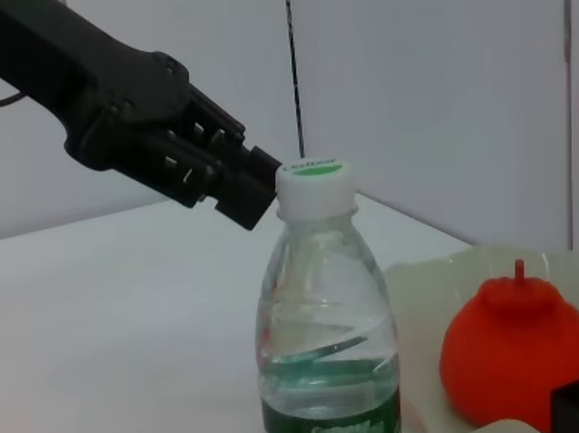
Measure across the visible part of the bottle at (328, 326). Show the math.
Actual span ≈ 5.6 cm
Opposite edges: (256, 331), (392, 323)
Span in the image = √((392 − 256)² + (331 − 323)²) = 136 px
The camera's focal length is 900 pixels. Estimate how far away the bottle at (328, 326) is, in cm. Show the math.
Distance = focal length × actual span / span in the image = 900 × 5.6 / 136 = 37.1 cm
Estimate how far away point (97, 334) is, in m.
0.635
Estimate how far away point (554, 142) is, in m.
0.631
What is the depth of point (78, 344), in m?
0.622
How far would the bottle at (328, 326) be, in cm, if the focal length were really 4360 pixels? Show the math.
Distance = focal length × actual span / span in the image = 4360 × 5.6 / 136 = 179.5 cm
